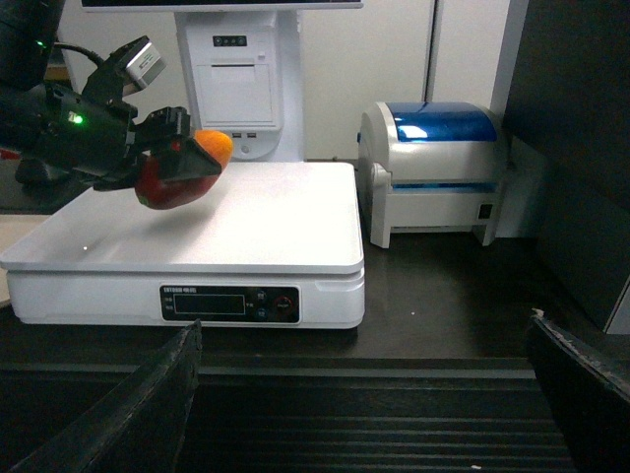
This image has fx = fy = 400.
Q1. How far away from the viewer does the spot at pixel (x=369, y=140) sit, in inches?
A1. Looks like 21.8 in.

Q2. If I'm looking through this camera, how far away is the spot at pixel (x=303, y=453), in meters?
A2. About 0.443 m from the camera.

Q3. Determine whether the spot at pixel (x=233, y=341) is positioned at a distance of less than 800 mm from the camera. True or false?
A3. true

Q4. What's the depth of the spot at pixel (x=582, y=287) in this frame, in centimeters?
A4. Roughly 43.5 cm from the viewpoint.

